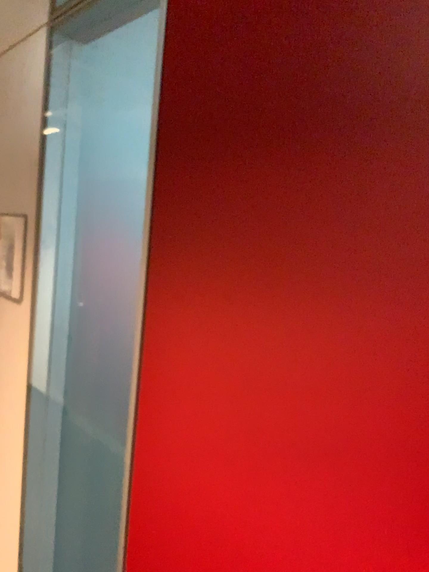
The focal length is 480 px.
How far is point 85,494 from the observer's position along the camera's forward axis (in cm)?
120

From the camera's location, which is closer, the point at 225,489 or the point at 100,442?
the point at 225,489

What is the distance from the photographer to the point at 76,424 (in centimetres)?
124

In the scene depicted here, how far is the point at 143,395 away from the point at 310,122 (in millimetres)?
502

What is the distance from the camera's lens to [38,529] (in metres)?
1.20

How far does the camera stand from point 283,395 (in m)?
0.59

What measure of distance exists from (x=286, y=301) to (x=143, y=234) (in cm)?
32

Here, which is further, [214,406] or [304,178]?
[214,406]

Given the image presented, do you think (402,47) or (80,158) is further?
(80,158)

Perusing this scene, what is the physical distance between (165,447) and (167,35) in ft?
2.14

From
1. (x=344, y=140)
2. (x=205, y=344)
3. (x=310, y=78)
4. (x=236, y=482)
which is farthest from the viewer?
(x=205, y=344)

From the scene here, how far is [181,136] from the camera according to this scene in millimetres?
743

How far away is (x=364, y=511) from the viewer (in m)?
0.51

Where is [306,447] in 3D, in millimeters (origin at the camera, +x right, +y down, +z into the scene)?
(108, 195, 565)

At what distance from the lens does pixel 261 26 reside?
2.04ft

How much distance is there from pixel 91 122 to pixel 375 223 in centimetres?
87

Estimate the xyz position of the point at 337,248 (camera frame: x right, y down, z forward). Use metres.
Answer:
(0.14, -0.04, 0.54)

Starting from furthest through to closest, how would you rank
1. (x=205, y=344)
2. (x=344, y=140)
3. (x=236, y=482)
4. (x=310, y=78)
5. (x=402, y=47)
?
(x=205, y=344)
(x=236, y=482)
(x=310, y=78)
(x=344, y=140)
(x=402, y=47)

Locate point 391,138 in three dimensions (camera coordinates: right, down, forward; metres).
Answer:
(0.18, -0.14, 0.49)

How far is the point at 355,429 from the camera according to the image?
518 millimetres

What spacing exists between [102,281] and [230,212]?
0.57m

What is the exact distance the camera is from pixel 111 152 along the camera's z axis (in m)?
1.10

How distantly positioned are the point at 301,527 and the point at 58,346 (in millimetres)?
805
